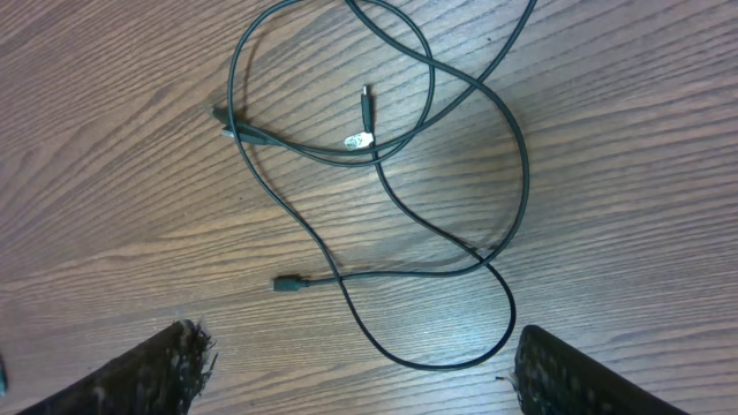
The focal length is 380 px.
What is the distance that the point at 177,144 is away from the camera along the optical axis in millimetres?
323

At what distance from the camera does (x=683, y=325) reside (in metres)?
0.26

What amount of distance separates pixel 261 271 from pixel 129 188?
150 millimetres

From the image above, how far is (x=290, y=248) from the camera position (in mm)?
325

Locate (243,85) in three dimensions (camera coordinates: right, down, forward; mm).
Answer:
(-95, -94, 292)

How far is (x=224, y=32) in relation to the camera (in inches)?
11.14

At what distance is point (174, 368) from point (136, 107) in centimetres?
31.2

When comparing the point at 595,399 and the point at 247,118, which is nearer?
the point at 595,399

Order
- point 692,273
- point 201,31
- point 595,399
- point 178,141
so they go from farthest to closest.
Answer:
point 178,141, point 201,31, point 692,273, point 595,399

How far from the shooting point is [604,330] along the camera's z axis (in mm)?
275

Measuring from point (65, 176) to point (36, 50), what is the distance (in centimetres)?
11.7

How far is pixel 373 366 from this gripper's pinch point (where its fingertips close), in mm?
269

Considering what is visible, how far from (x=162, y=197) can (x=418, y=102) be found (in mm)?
249

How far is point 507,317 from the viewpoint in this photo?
11.49 inches

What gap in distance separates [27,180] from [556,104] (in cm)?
49.6

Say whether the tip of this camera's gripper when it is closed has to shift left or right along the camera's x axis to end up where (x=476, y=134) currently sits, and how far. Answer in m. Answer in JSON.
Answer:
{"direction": "right", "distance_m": 0.077}

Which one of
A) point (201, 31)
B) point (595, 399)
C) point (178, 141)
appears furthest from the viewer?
point (178, 141)

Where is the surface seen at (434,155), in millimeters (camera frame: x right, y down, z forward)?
(49, -36, 270)

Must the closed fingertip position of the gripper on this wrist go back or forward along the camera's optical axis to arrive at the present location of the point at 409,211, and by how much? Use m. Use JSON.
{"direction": "forward", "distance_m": 0.191}

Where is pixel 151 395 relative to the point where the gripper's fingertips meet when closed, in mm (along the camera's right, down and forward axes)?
(-43, 4, -20)

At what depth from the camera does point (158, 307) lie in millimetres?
389

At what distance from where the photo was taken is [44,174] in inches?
14.76

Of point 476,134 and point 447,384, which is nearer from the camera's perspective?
point 476,134

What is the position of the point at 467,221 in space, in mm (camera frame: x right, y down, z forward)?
(76, 12, 278)

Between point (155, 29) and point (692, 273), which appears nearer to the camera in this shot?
point (692, 273)

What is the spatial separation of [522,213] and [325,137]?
15.4cm

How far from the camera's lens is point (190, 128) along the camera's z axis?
12.41 inches
